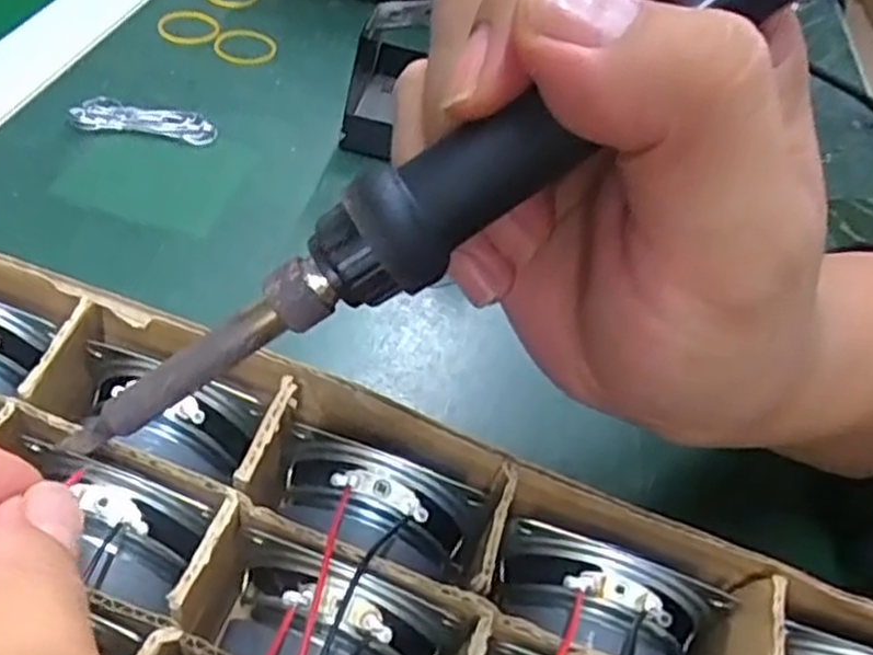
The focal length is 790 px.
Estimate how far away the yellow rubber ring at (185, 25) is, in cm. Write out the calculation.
Opposite edges: (156, 28), (221, 28)
Physical size ≈ 3.4 cm
Size in pixels = 221 − 156 = 65 px
Depth = focal length × physical size / size in pixels = 790 × 3.4 / 65 = 41.3 cm
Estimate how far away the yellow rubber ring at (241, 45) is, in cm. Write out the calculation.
Opposite edges: (212, 46), (277, 49)
Physical size ≈ 3.4 cm
Size in pixels = √((277 − 212)² + (49 − 46)²) = 65 px
Depth = focal length × physical size / size in pixels = 790 × 3.4 / 65 = 41.3 cm
